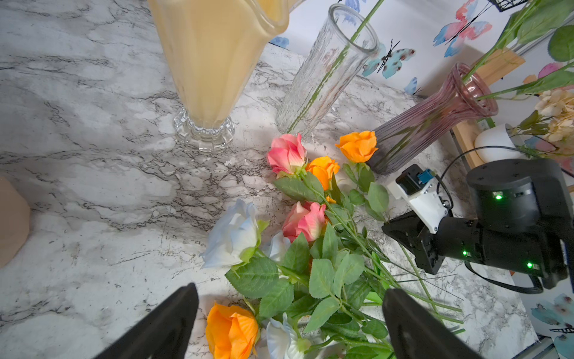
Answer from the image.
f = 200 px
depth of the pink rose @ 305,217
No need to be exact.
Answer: 26 centimetres
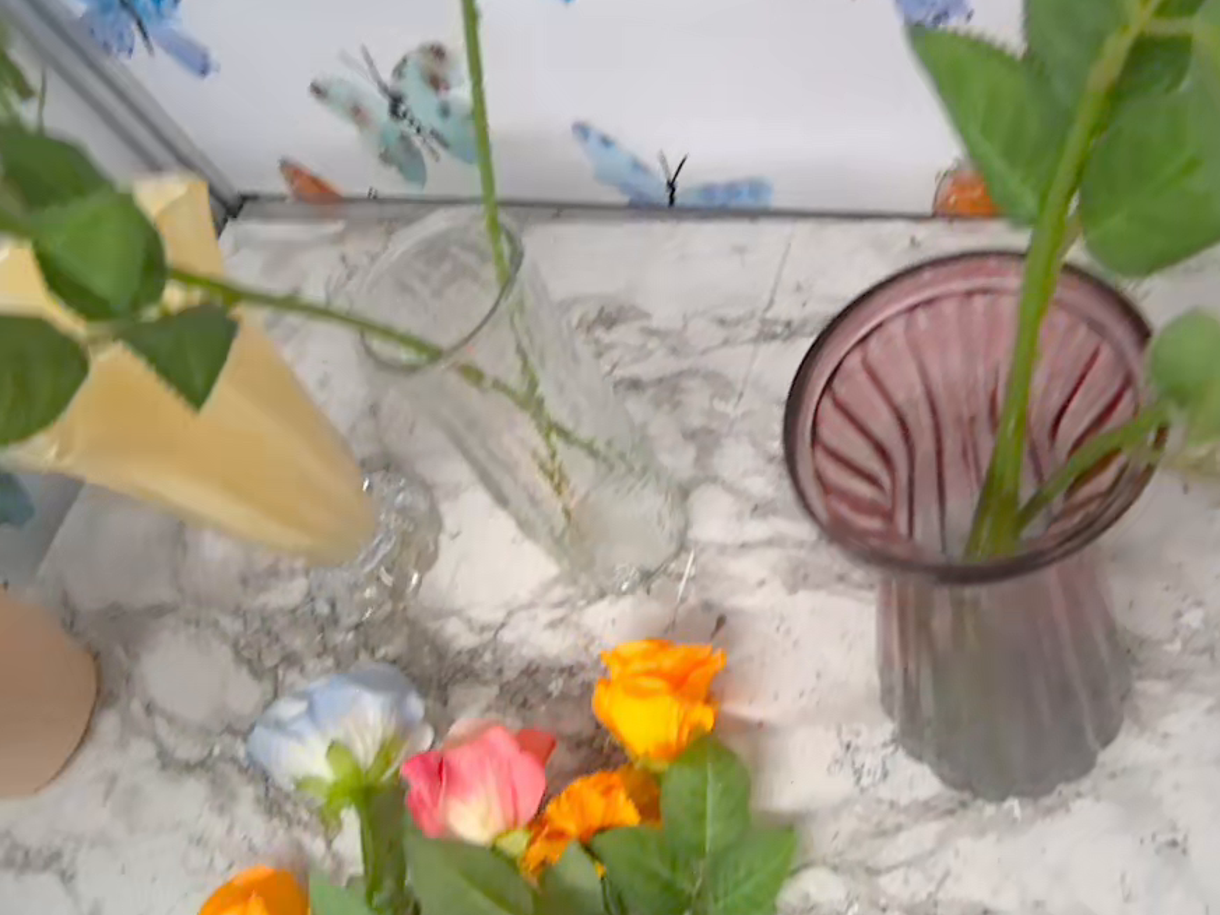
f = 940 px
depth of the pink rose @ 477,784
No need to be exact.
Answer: 41 centimetres
